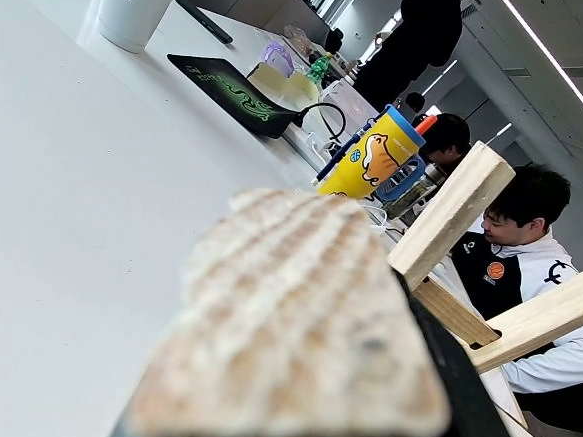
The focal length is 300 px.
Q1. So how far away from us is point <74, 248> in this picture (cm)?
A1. Estimated at 22.2 centimeters.

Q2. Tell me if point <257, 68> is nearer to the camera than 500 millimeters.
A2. No

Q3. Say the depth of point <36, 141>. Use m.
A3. Point <36, 141> sits about 0.265 meters away.

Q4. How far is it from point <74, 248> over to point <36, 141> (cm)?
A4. It comes to 11.0 centimeters.

